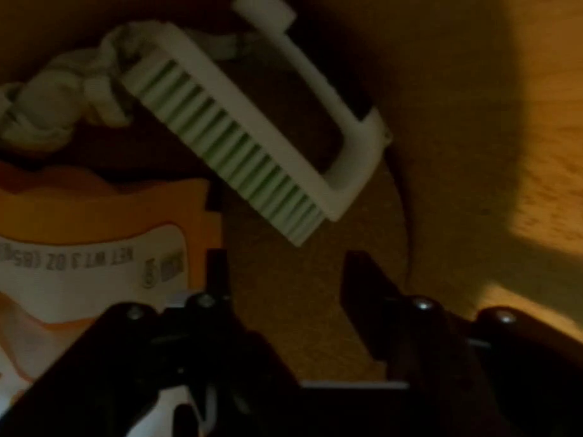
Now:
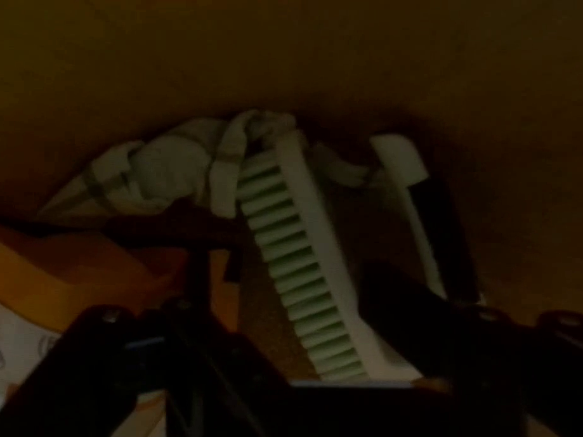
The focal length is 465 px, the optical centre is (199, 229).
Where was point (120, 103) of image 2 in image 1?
out of view
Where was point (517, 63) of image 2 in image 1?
out of view
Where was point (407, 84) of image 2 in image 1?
out of view
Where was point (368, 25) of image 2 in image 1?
out of view
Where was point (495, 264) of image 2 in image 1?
[373, 80]
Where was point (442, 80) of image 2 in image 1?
out of view
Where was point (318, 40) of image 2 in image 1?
out of view
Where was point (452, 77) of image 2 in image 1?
out of view
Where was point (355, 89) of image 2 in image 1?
out of view
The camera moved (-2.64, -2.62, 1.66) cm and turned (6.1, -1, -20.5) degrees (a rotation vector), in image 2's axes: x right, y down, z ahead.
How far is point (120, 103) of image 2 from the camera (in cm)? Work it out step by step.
Same point in image 1: out of view, so can't triangulate
Depth by eye ≈ 14.7 cm
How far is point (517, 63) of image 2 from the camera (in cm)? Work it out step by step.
Same point in image 1: out of view, so can't triangulate
Depth by eye ≈ 10.6 cm
